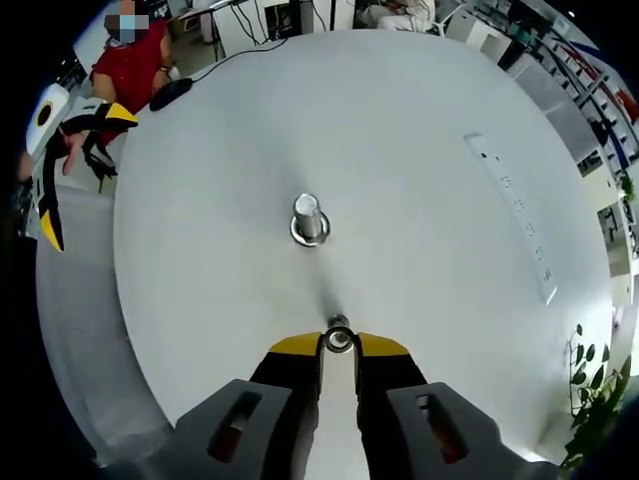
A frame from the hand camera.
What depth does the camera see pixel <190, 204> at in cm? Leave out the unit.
21.7
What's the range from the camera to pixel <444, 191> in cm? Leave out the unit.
22.5
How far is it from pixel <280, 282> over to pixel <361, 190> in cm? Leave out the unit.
12.8
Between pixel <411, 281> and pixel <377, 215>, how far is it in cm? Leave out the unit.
7.6
